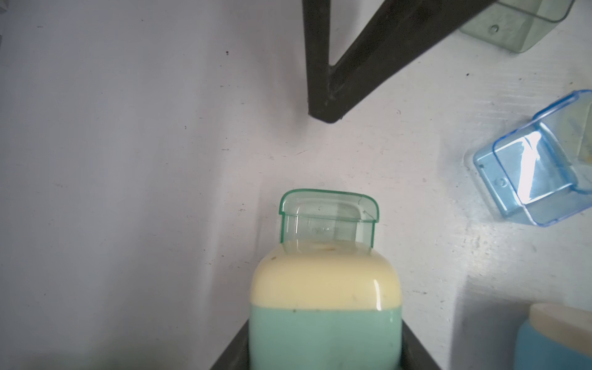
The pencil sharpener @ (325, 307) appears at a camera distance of 6.5 cm.
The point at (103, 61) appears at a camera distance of 18.2 cm.
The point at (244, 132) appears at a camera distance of 16.1 cm.
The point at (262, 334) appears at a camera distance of 6.7 cm.
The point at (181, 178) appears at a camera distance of 16.7 cm.
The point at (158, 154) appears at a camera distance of 17.1 cm.
